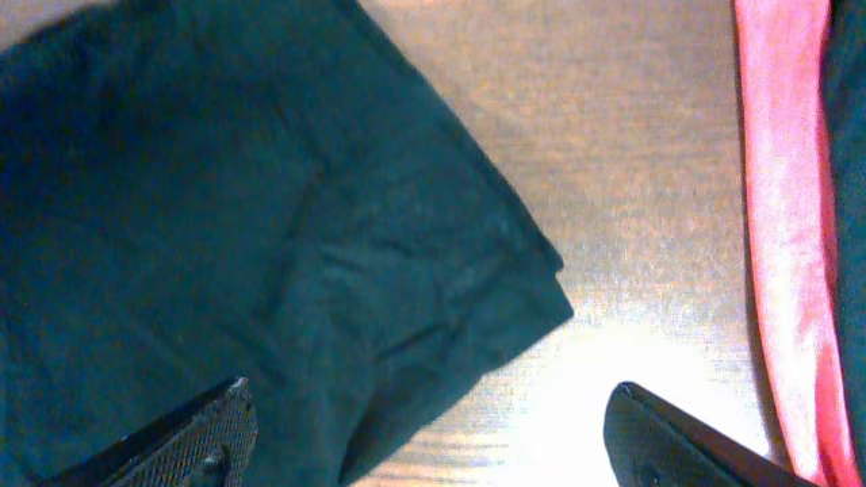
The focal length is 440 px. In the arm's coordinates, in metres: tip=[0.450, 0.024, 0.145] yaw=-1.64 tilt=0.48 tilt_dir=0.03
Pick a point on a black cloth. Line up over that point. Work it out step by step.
Black cloth: at (268, 229)
Where the gripper would land: (445, 316)
Offset right in the image ~ -0.104 m
Offset up in the image ~ 0.050 m
Image right, in the arm's axes = (cos(yaw), sin(yaw)) = (cos(-1.64), sin(-1.64)) = (-0.069, -0.998)
Image up, in the arm's axes = (-sin(yaw), cos(yaw)) = (0.998, -0.069)
Move = offset right * image right + offset up * image up = -0.104 * (-0.069, -0.998) + 0.050 * (0.998, -0.069) = (0.057, 0.100) m
Goal = tip + move = (0.450, 0.024) + (0.057, 0.100) = (0.507, 0.124) m
Distance to move = sqrt(0.057**2 + 0.100**2) = 0.115 m
Lined up already (within 0.02 m)? 0.115 >= 0.02, so no
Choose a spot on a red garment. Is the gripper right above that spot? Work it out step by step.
Red garment: at (782, 25)
Where the gripper would land: (445, 316)
Offset right in the image ~ 0.182 m
Offset up in the image ~ 0.159 m
Image right, in the arm's axes = (cos(yaw), sin(yaw)) = (cos(-1.64), sin(-1.64)) = (-0.069, -0.998)
Image up, in the arm's axes = (-sin(yaw), cos(yaw)) = (0.998, -0.069)
Move = offset right * image right + offset up * image up = 0.182 * (-0.069, -0.998) + 0.159 * (0.998, -0.069) = (0.146, -0.193) m
Goal = tip + move = (0.450, 0.024) + (0.146, -0.193) = (0.596, -0.169) m
Distance to move = sqrt(0.146**2 + (-0.193)**2) = 0.242 m
Lined up (within 0.02 m)? 0.242 >= 0.02, so no
